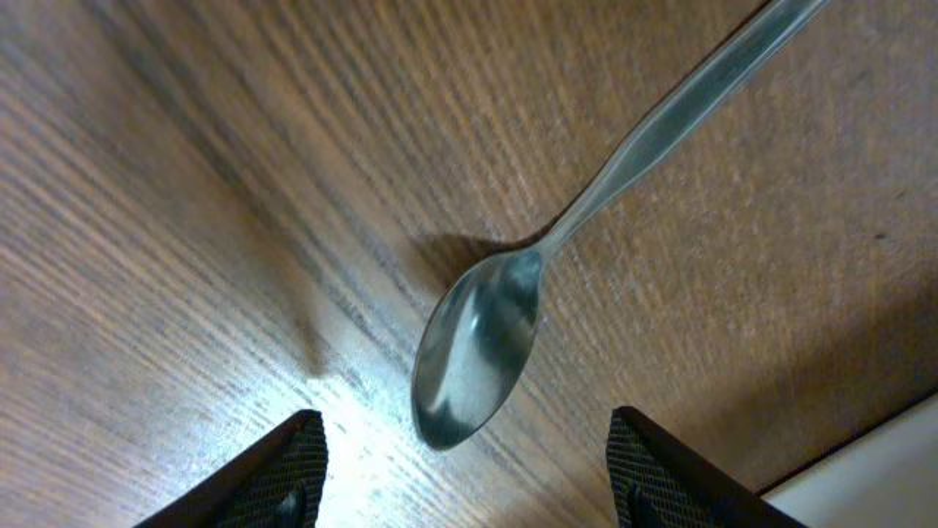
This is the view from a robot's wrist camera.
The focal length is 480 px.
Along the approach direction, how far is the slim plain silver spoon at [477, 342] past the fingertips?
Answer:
12 millimetres
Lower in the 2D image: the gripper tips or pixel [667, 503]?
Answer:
pixel [667, 503]
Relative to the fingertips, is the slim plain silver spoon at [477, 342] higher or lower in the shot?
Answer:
higher
